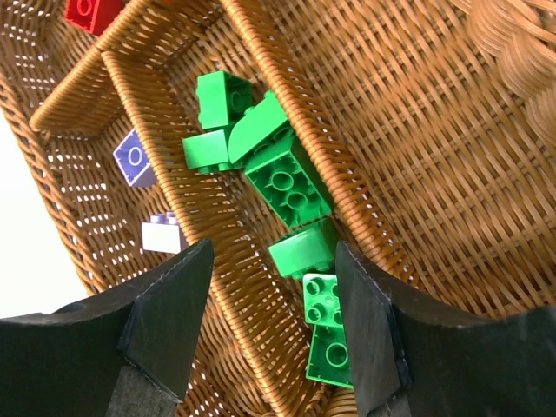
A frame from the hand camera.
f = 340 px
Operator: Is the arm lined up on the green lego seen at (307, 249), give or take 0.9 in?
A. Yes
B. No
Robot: B
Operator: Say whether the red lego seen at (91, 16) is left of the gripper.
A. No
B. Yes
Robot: B
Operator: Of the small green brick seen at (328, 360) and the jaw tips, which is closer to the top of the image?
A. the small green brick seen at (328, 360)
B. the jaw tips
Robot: B
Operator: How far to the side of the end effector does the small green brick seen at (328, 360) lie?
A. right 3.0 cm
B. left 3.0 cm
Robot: A
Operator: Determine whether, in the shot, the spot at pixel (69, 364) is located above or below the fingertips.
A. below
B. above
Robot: A
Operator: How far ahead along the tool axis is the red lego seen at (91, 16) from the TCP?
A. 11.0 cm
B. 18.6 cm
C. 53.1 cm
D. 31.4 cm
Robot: B
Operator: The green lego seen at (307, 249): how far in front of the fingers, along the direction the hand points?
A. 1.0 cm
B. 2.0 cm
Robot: B
